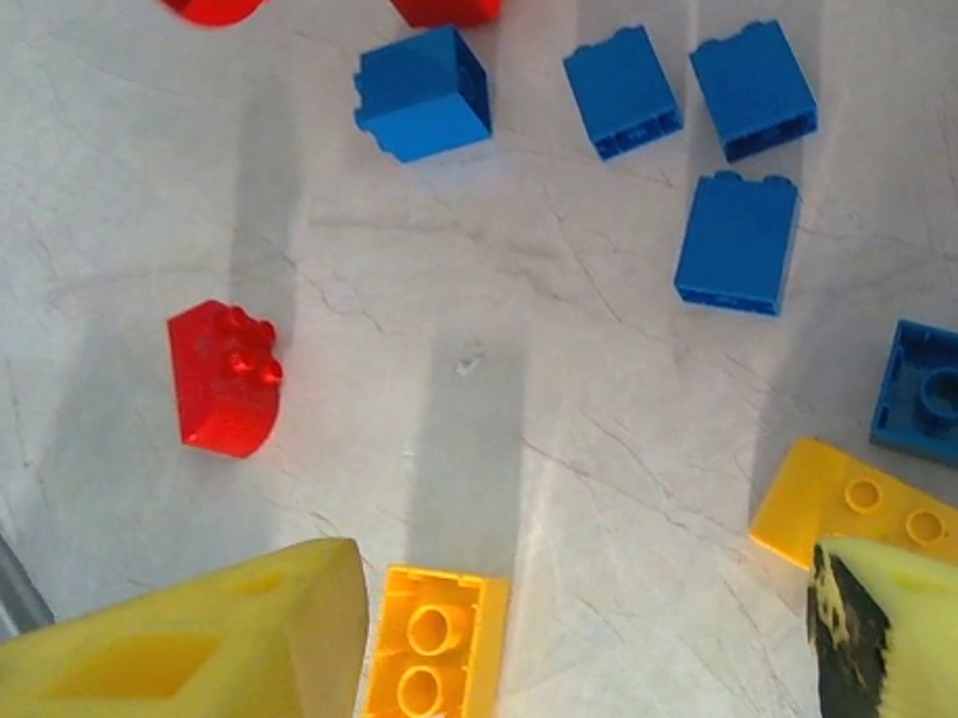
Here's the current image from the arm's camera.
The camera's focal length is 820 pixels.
From the yellow plate @ (879, 508), the jaws are off to the left as seen in the photo.
Vertical direction of the yellow plate @ (879, 508) from the yellow brick @ (426, 660) in the frame: up
Compared with the jaws, the yellow brick @ (426, 660) is further to the left in the image.
